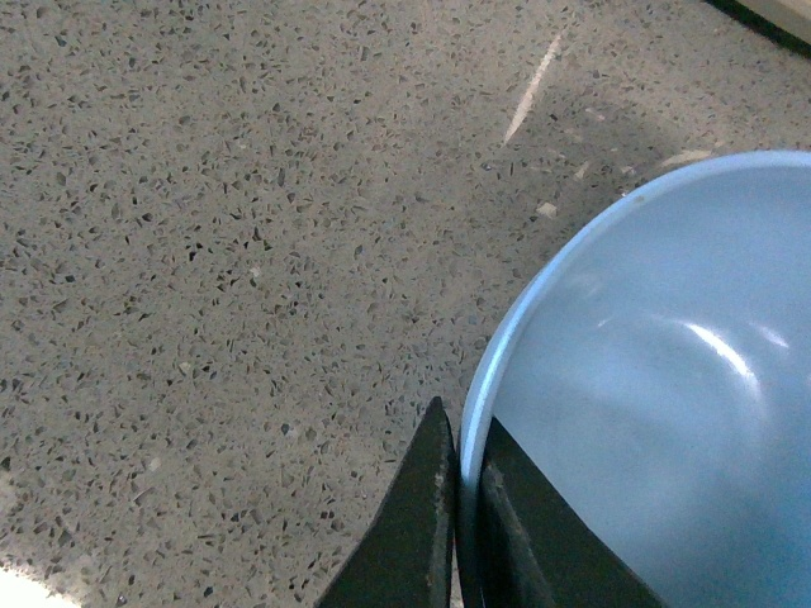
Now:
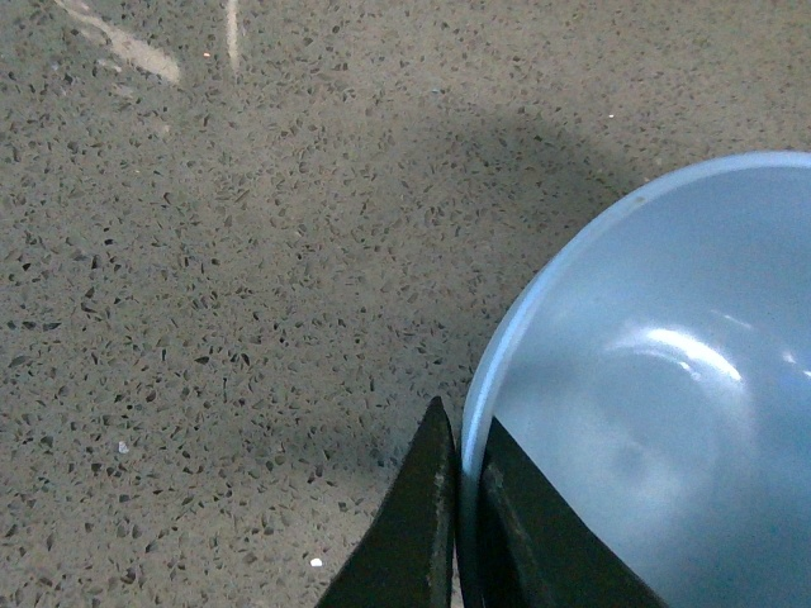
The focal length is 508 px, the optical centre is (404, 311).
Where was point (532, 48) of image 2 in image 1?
out of view
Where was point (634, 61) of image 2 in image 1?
out of view
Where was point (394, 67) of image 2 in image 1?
out of view
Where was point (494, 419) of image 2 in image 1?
on the gripper
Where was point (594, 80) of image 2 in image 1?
out of view
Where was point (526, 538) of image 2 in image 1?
on the gripper
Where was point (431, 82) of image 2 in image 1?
out of view
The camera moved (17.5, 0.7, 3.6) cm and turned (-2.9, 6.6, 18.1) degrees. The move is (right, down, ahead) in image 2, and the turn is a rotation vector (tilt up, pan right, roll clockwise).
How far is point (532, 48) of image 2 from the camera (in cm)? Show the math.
Match in image 1: out of view, so can't triangulate
Depth by eye ≈ 18.4 cm
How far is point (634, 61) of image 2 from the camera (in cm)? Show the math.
Match in image 1: out of view, so can't triangulate
Depth by eye ≈ 19.3 cm
